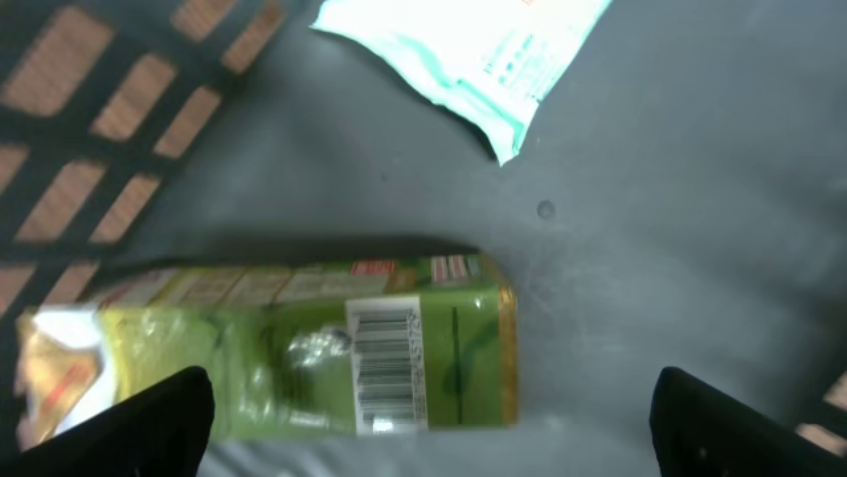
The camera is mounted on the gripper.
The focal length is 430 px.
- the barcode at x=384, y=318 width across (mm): 19
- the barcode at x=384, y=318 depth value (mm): 113
